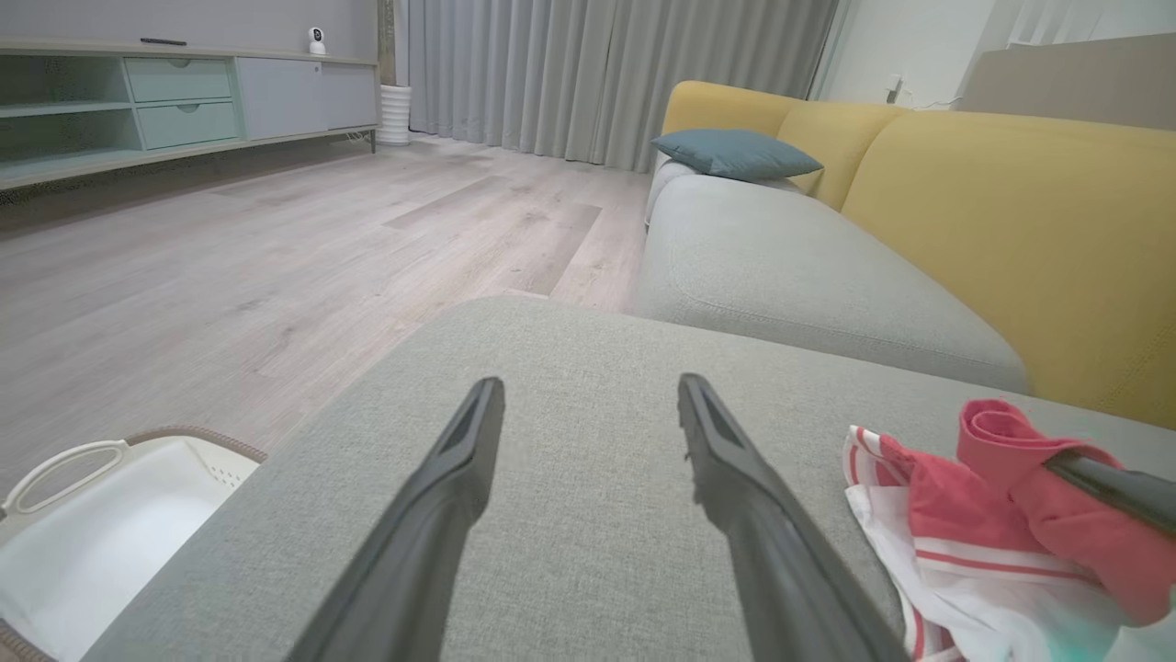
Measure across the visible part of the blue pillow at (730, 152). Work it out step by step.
Actual size: about 65.4 cm
Opposite edges: (653, 140), (820, 168)
Size in pixels = sqrt((820 - 653)^2 + (168 - 140)^2) = 169 px
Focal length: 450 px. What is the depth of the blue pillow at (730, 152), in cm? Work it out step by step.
Depth = focal length * actual size / size in pixels = 450 * 65.4 / 169 = 174.1 cm
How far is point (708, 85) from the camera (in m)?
2.66
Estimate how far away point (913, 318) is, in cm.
65.3
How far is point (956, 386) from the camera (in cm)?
43.9
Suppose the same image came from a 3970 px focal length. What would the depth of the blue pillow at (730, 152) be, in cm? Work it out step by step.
Depth = focal length * actual size / size in pixels = 3970 * 65.4 / 169 = 1536.3 cm
